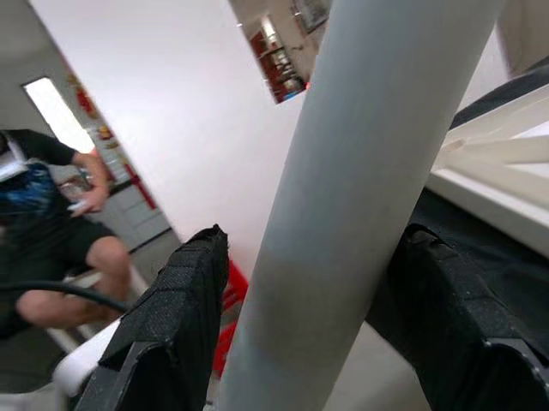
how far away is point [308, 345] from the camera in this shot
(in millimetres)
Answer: 90mm or so.
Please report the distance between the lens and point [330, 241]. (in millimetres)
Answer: Around 79mm.
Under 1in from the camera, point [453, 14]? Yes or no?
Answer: No.
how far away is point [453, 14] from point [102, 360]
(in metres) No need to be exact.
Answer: 0.09m or so.
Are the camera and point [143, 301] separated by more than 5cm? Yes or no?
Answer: Yes.
